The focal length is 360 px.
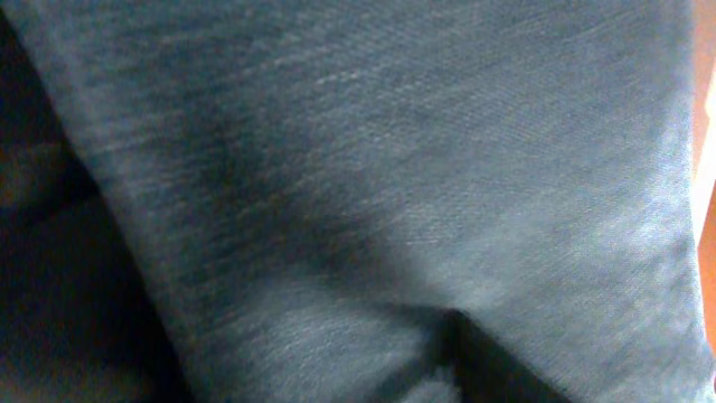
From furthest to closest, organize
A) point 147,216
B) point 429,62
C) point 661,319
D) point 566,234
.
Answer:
point 661,319 > point 566,234 > point 429,62 > point 147,216

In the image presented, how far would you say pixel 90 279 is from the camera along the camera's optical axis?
0.060 meters

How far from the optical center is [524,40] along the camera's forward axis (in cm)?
9.3

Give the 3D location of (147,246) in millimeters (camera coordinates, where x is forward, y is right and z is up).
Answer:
(62, -36, -8)

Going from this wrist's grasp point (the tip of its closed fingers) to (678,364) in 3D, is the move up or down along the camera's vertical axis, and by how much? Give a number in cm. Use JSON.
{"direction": "down", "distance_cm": 2.7}

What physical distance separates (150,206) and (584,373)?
136mm

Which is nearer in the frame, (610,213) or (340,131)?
(340,131)

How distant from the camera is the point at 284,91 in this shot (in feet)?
0.229

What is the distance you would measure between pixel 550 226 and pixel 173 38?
0.353ft

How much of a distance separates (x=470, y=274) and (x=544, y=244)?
32 mm

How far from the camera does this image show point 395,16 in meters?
0.077

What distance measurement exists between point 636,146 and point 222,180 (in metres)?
0.132

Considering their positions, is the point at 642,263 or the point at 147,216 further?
the point at 642,263

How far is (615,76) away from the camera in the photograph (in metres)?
0.112

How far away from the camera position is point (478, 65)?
0.088 metres

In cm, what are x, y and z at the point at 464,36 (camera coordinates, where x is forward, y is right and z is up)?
(8.5, 2.5, 3.9)

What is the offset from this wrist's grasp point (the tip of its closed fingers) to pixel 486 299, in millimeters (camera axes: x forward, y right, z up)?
(2, 35, 8)

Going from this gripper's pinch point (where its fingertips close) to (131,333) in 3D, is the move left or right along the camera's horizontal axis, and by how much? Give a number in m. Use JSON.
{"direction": "left", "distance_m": 0.038}

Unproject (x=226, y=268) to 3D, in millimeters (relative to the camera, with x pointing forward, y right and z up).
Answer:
(68, -25, -12)

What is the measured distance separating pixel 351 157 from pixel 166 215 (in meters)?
0.037

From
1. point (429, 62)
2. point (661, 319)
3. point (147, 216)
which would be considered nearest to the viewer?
point (147, 216)

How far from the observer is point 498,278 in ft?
0.328

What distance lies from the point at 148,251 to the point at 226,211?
0.014 m

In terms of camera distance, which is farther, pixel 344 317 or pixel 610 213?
pixel 610 213

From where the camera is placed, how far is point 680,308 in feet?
0.451

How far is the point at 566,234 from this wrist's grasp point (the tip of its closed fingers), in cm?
7.2

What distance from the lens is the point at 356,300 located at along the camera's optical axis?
0.080 m
